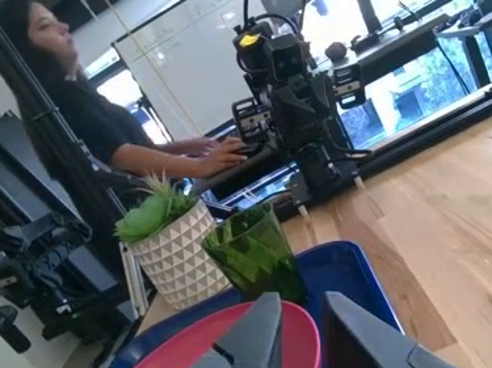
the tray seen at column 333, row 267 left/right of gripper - Right.
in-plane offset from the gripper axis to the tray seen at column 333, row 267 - 7.3 centimeters to the right, 16.5 centimeters down.
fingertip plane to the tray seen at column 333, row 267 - 38.1 centimeters.
